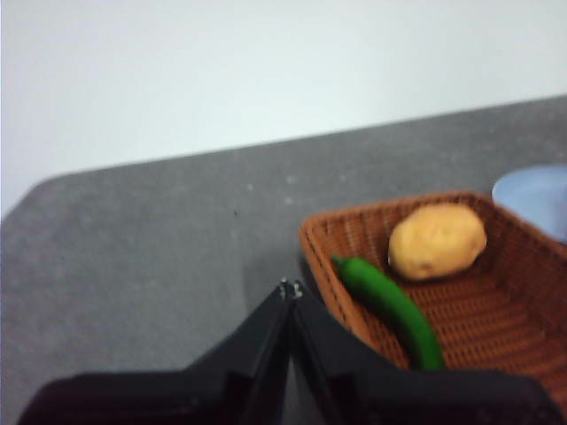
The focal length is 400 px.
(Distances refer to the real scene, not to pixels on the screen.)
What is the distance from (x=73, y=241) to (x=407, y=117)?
654 mm

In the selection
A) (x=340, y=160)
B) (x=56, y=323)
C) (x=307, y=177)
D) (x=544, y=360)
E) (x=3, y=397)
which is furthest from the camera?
(x=340, y=160)

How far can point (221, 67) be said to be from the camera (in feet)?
2.333

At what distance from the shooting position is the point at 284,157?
2.352ft

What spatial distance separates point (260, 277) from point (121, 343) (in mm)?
141

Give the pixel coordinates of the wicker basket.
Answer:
(328, 257)

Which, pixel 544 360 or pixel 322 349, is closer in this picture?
pixel 322 349

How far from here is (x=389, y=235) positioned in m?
0.405

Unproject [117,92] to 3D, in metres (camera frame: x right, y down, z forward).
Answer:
(-0.297, -0.208, 0.695)

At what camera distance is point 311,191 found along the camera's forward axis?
58.4 cm

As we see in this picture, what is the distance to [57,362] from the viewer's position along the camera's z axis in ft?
1.120

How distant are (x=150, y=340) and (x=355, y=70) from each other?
2.008ft

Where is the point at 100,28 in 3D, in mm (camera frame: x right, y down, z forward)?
(-303, -295, 647)

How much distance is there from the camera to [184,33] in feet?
2.212

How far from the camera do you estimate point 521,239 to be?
0.346m

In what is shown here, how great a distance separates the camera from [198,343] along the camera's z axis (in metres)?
0.348

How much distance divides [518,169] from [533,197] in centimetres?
10.8

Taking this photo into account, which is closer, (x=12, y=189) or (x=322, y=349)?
(x=322, y=349)

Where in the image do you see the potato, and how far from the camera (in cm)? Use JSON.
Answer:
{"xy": [436, 242], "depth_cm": 33.9}
